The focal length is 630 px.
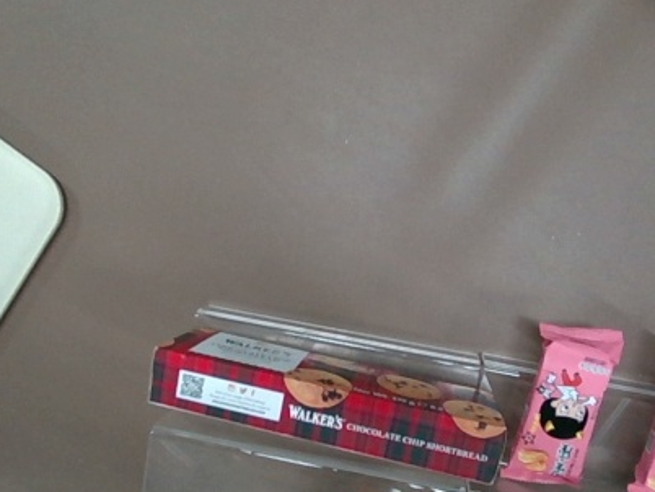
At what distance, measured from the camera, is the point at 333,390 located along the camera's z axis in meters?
0.406

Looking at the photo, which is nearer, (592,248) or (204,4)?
(592,248)

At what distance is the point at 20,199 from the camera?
0.557 meters

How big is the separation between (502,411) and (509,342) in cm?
5.5

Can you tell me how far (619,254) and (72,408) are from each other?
1.583ft

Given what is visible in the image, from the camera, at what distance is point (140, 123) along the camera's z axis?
1.785ft

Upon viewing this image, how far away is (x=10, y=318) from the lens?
56.1cm

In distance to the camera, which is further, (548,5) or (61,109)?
(61,109)

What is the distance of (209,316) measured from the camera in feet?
1.757

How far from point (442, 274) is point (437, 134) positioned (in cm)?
11.2

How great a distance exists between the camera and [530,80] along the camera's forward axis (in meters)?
0.501

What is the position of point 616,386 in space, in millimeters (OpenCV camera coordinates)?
(232, 113, 486)

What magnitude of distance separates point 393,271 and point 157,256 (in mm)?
201

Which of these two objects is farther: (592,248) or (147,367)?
(147,367)

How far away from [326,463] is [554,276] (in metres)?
0.242

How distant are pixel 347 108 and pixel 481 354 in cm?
22.8

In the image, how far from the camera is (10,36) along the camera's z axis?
1.838 ft

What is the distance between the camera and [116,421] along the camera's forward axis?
547 mm

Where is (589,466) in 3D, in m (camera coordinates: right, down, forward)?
(0.213, 0.179, 0.489)

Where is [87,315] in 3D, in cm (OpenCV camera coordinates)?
(-21.0, 6.1, 55.1)

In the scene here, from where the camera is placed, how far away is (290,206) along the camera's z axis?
526mm
